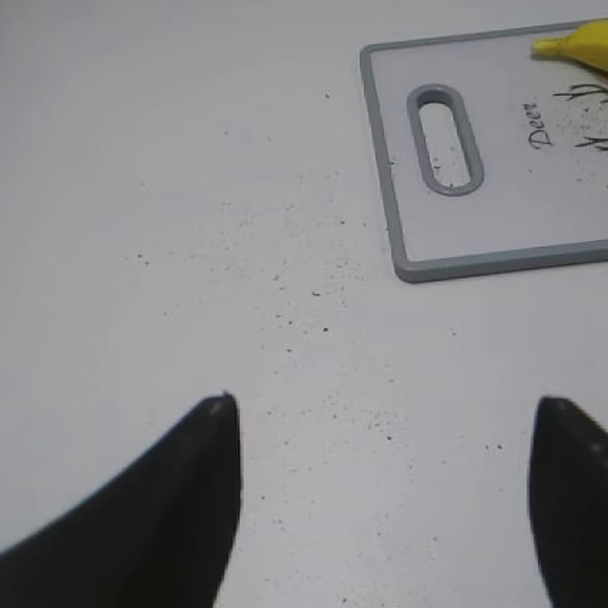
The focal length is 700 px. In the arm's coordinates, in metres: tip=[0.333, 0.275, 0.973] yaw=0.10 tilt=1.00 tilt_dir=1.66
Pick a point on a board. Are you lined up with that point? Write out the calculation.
Board: at (483, 249)
Going straight down, the gripper lands: below the picture
Gap right in the picture ≈ 0.063 m
Gap up in the picture ≈ 0.212 m
Picture right, in the arm's axes = (cos(yaw), sin(yaw)) = (cos(0.10), sin(0.10)) = (0.995, 0.100)
Picture up, in the arm's axes = (-sin(yaw), cos(yaw)) = (-0.100, 0.995)
Move = gap right × picture right + gap up × picture up = 0.063 × (0.995, 0.100) + 0.212 × (-0.100, 0.995) = (0.041, 0.217) m
New position = tip + move = (0.333, 0.275) + (0.041, 0.217) = (0.374, 0.492) m
Distance to move = √(0.041² + 0.217²) = 0.221 m
Lined up (within 0.02 m)? 0.221 ≥ 0.02, so no
